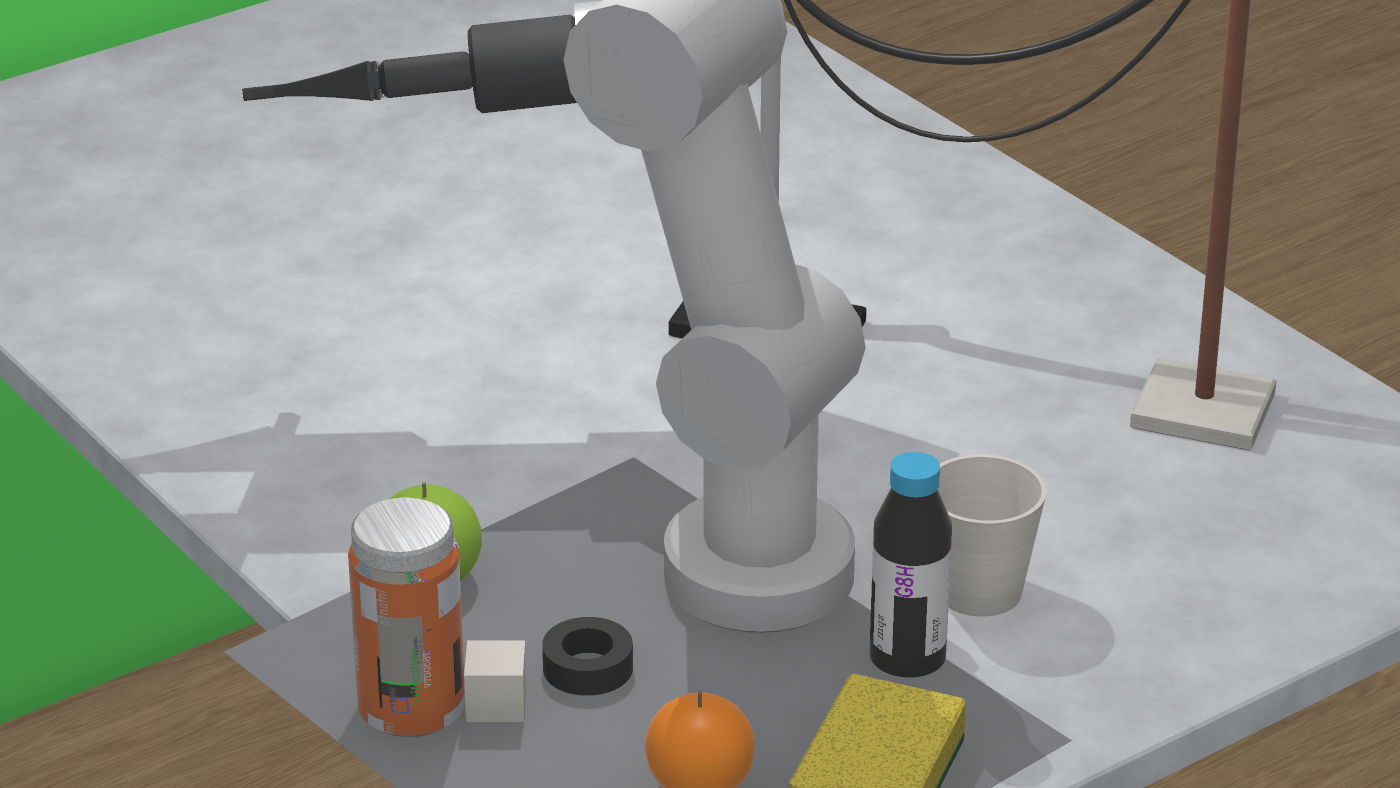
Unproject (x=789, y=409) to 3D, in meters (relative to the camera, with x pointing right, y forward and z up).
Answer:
(0.054, 2.154, -0.009)

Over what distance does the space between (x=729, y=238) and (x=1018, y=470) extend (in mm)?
267

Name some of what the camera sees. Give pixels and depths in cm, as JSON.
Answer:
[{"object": "bottle", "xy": [911, 571], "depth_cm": 217.0}, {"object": "jar", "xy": [406, 617], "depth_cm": 210.7}]

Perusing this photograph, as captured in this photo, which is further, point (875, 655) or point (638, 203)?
point (638, 203)

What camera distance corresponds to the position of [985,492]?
2287mm

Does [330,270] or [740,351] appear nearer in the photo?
[740,351]

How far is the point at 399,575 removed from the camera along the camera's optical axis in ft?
6.873

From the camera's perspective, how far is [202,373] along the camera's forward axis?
2510 mm

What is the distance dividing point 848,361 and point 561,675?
26.2 centimetres

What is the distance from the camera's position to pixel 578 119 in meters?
2.827

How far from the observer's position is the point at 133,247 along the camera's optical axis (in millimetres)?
2657

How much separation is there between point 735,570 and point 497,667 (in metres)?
0.177

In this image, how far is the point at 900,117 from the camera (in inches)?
111.43

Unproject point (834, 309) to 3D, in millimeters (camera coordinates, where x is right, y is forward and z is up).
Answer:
(83, 2207, 52)

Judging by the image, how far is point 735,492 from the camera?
2.226 meters

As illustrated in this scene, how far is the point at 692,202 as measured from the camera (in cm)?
213.2

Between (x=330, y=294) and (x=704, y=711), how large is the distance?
25.01 inches

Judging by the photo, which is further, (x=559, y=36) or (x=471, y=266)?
(x=471, y=266)
